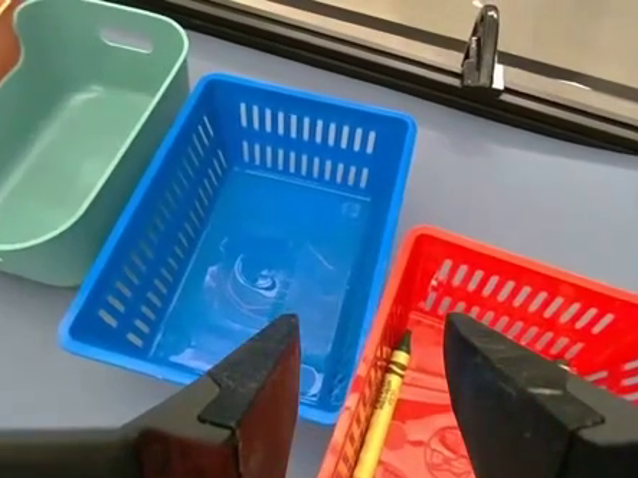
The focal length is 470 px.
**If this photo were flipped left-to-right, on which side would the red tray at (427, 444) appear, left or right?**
Left.

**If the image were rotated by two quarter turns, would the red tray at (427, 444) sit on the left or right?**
Left.

